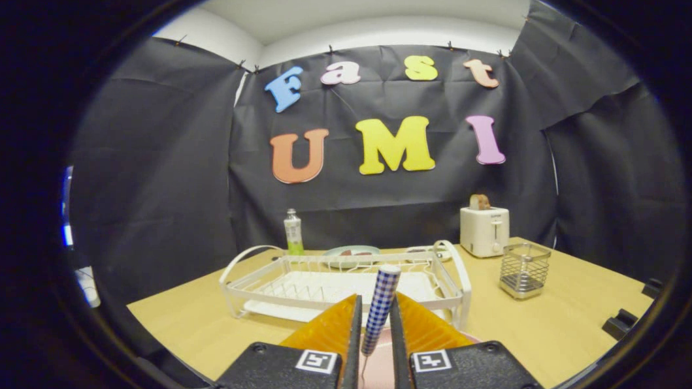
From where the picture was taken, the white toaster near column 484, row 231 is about 0.54 meters away.
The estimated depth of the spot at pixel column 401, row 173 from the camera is 0.95 meters.
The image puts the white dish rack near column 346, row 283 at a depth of 0.46 meters.
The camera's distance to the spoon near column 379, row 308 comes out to 0.11 meters.
